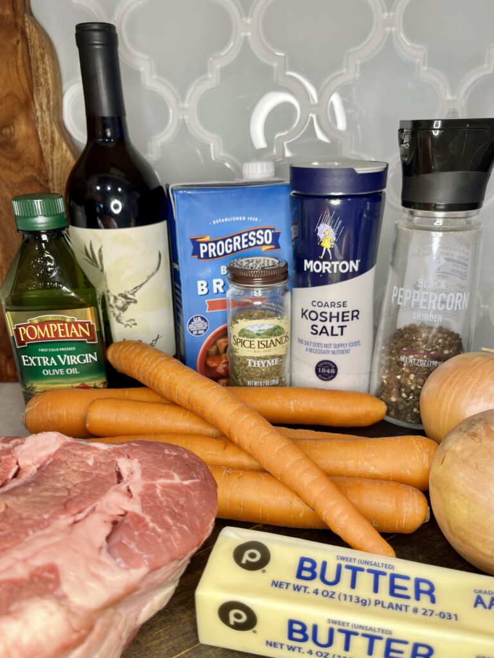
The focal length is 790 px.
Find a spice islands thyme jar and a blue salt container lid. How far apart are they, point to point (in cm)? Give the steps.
Spice islands thyme jar: pixel (258, 322), depth ~ 56.3 cm
Blue salt container lid: pixel (338, 177), depth ~ 52.6 cm
Offset across the image ~ 11.0 cm
Depth offset = 56.3 - 52.6 = 3.7 cm
Straight-line distance = sqrt(offset across the image**2 + depth offset**2) = sqrt(11.0**2 + 3.7**2) = 11.6 cm
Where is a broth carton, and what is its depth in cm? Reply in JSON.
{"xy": [211, 255], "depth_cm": 57.8}
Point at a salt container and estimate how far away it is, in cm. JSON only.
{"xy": [335, 270], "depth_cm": 55.3}
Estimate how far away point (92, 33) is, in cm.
51.8
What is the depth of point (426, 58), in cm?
59.8
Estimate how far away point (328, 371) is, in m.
0.581
